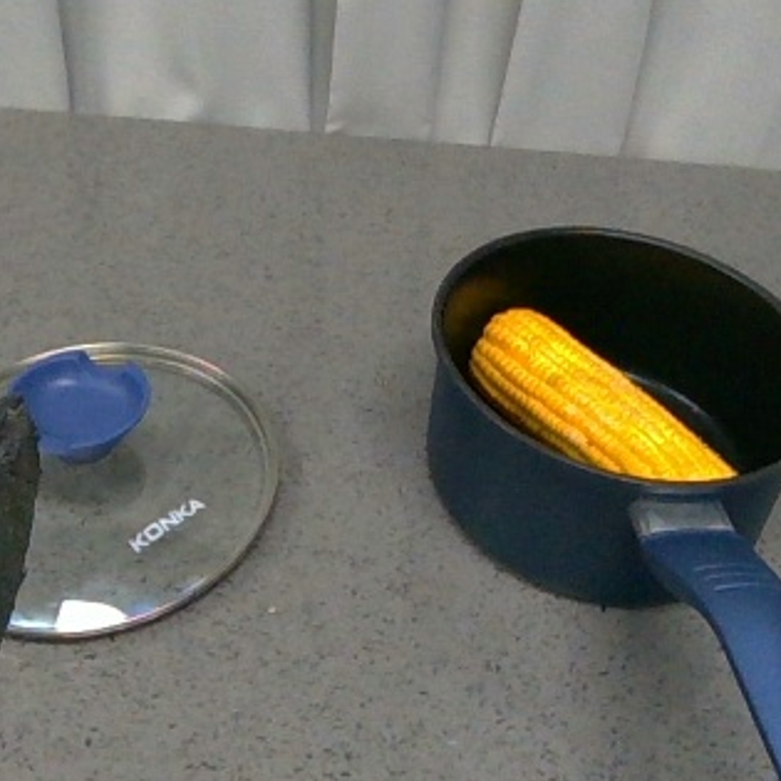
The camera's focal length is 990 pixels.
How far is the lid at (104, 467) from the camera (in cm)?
42.8
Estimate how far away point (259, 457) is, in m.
0.469
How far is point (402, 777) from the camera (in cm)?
34.8
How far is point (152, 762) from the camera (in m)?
0.346
